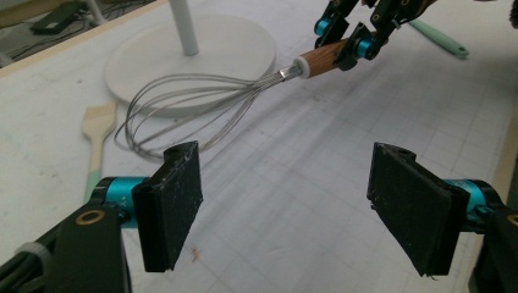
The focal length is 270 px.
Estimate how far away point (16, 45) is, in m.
1.619
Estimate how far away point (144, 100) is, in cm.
27.2
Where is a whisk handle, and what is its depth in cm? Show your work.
Location: (315, 61)
Edges: (319, 48), (328, 70)
Apparent span = sqrt((328 - 319)**2 + (70 - 48)**2) = 24 px
True span ~ 2.0 cm
Distance = focal length * true span / apparent span = 270 * 2.0 / 24 = 22.5 cm
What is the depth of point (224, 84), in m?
0.284
